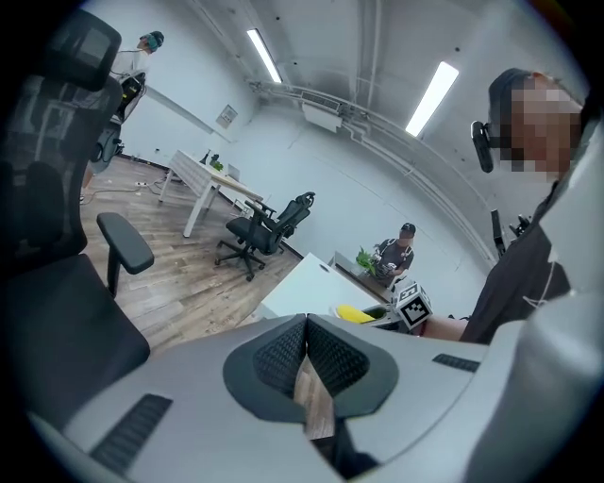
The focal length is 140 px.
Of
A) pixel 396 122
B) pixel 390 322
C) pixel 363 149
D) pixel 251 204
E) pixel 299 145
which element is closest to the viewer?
pixel 390 322

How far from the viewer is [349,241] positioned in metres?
2.921

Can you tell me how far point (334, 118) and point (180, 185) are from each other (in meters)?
3.442

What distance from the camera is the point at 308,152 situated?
10.008ft

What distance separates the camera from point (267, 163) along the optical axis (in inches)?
128.57

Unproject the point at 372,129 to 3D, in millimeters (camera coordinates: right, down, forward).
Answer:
(1450, -2401, 2400)

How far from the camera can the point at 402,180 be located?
2603 mm

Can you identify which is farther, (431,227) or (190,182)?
(431,227)

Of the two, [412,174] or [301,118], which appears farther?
[301,118]

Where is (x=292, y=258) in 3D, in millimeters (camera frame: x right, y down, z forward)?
(-252, 334, 2951)

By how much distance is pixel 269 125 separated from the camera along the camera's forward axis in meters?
3.234

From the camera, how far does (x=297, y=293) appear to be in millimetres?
357

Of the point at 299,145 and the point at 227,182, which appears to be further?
the point at 299,145

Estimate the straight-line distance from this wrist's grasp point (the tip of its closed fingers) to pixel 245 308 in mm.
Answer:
1242

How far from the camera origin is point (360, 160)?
280.0 centimetres

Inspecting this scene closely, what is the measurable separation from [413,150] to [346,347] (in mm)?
3412

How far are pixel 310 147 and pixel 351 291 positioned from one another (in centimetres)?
344.6

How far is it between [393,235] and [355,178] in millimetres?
1451

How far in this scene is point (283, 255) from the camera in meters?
2.798

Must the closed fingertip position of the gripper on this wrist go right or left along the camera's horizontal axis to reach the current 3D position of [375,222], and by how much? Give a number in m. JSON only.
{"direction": "right", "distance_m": 1.471}

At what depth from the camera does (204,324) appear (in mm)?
755

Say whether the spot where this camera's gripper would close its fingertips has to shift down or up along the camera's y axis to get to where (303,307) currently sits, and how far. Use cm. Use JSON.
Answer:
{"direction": "down", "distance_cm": 9.9}

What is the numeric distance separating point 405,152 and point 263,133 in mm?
3532

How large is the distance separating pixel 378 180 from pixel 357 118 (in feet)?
4.528

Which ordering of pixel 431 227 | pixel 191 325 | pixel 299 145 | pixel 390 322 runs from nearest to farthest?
pixel 390 322, pixel 191 325, pixel 431 227, pixel 299 145

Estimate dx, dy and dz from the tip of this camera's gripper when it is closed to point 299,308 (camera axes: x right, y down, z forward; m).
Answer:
(-0.018, 0.097, 0.192)

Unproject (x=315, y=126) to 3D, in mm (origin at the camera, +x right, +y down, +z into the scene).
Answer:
(287, -2884, 2984)
